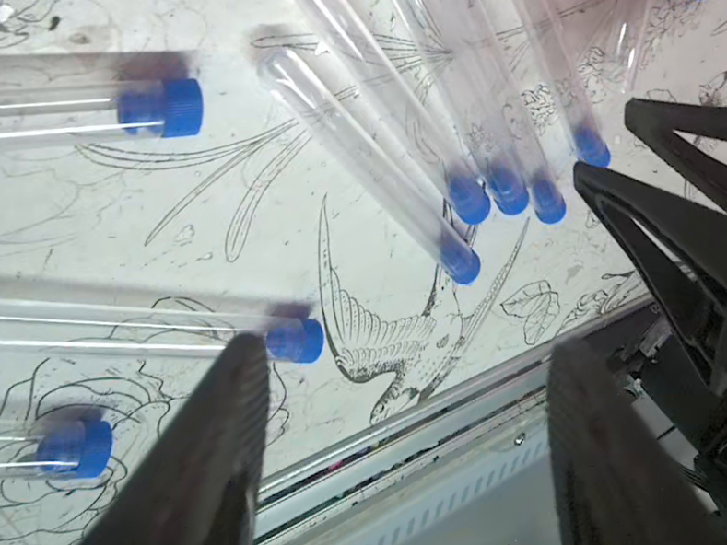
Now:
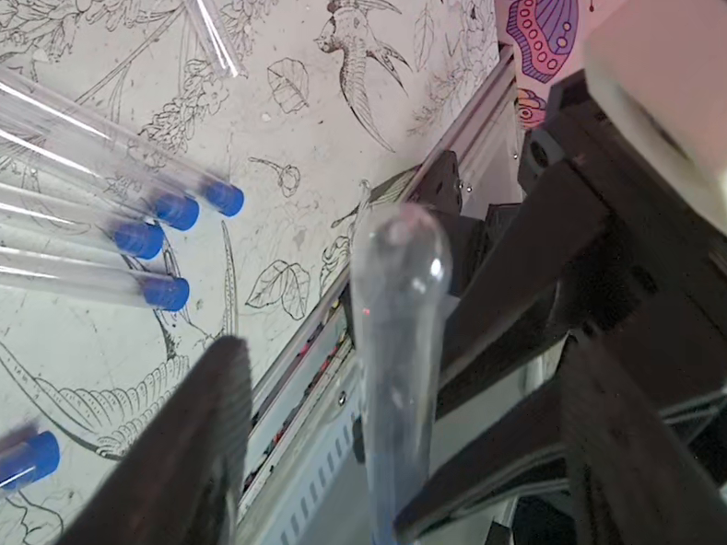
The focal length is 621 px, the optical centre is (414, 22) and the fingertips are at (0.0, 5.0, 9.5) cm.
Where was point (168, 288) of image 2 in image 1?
[464, 255]
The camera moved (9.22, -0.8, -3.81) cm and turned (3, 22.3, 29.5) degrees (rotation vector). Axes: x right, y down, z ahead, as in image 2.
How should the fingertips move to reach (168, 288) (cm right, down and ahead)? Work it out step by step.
Same point in image 1: (464, 255)
Lens distortion: small
Corrected for the turn = (464, 255) rotated by (-3, -22.3, -29.5) degrees = (349, 299)
Disparity in x = 349 - 168 = 181 px
Pixels from centre = 349 - 414 = -65 px
Depth = (focal length × move right - pixels from centre × move ahead) / disparity = (621 × 9.22 - (-65) × (-3.81)) / 181 = (5725.62 - 247.65) / 181 = 5477.97 / 181 = 30.3 cm
Right of the camera ≈ -12.0 cm
Down from the camera ≈ 12.2 cm
Offset = (right, down, depth) - fingertips = (-12.0, 12.2, 30.3) - (0.0, 5.0, 9.5) = (-12.0, 7.2, 20.8) cm
Would the fingertips close on that exact spot? no
